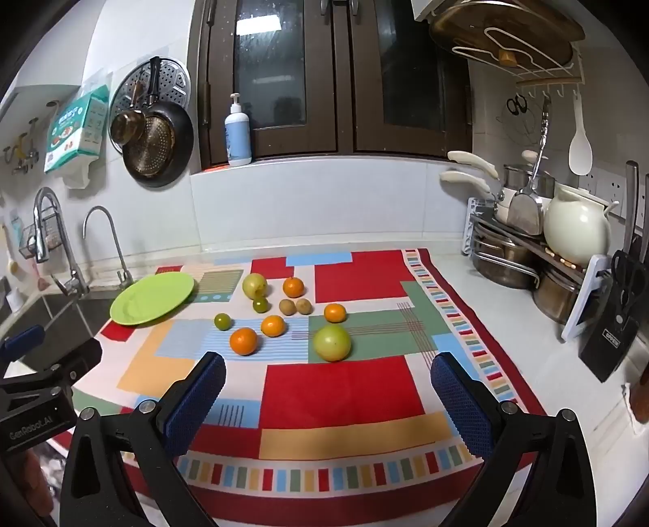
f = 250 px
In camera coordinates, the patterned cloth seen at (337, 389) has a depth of 0.285 metres.
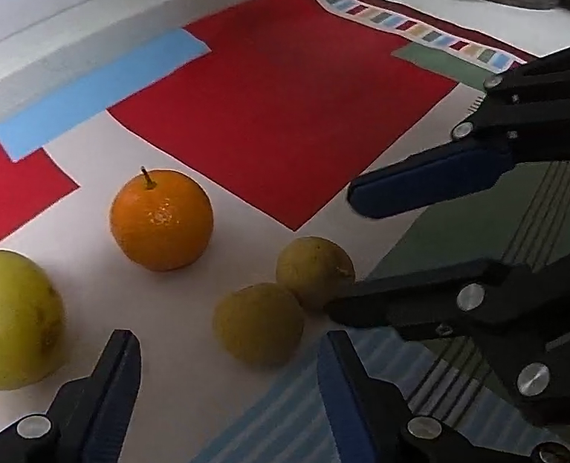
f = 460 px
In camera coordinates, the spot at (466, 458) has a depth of 0.071 metres.
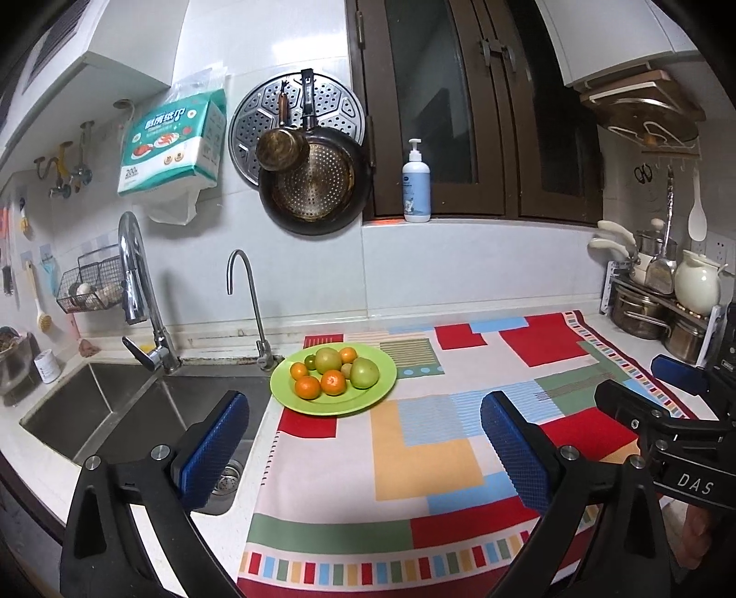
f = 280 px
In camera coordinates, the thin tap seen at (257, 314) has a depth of 0.537 metres.
